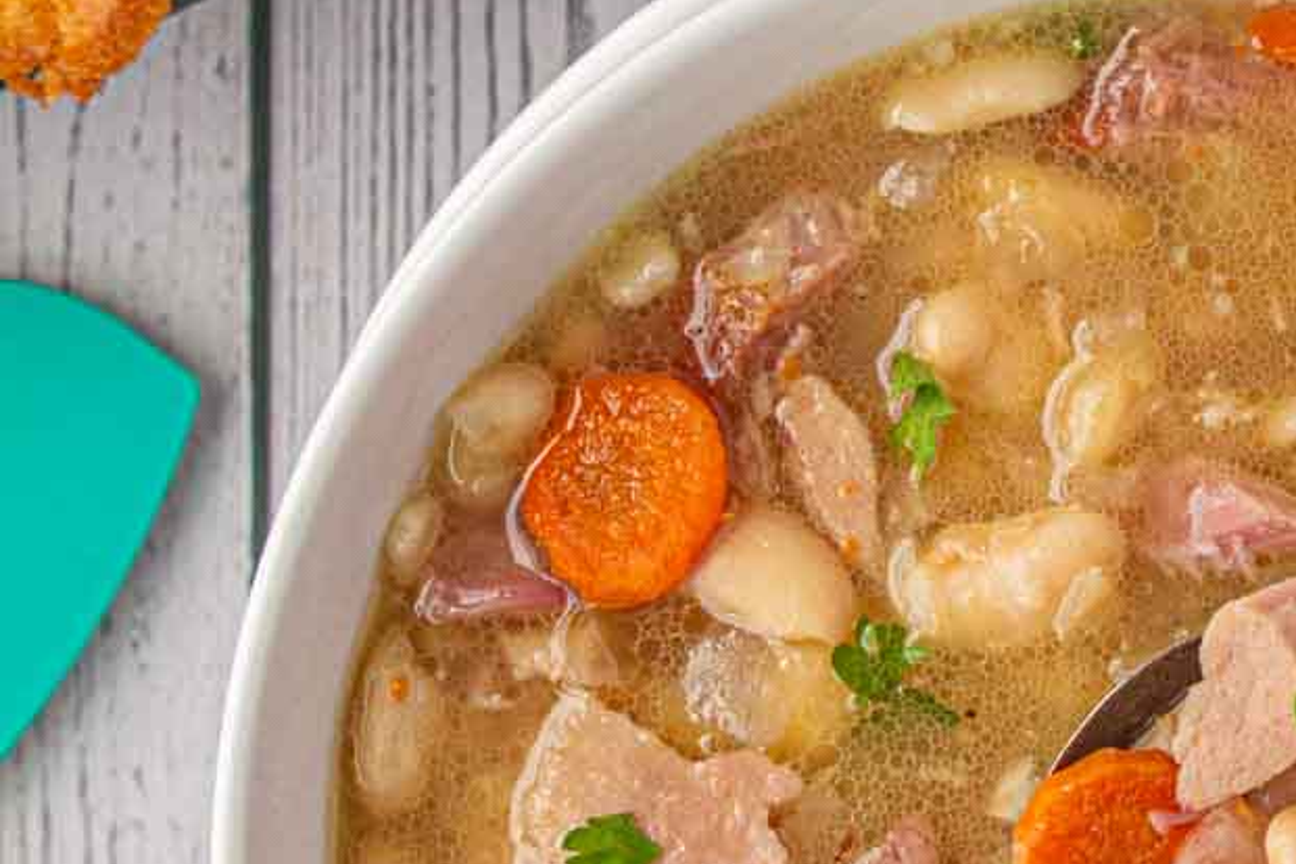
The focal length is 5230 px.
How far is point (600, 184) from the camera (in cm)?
45.2
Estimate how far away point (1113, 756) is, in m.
0.452
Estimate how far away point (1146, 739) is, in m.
0.454
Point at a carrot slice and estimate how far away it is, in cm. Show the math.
Pixel: (629, 485)
Edge pixels: (595, 600), (654, 368)
Span in pixels = sqrt((654 - 595)^2 + (600 - 368)^2) = 239 px
Actual span ≈ 2.1 cm
Depth = focal length * actual span / span in pixels = 5230 * 2.1 / 239 = 46.0 cm
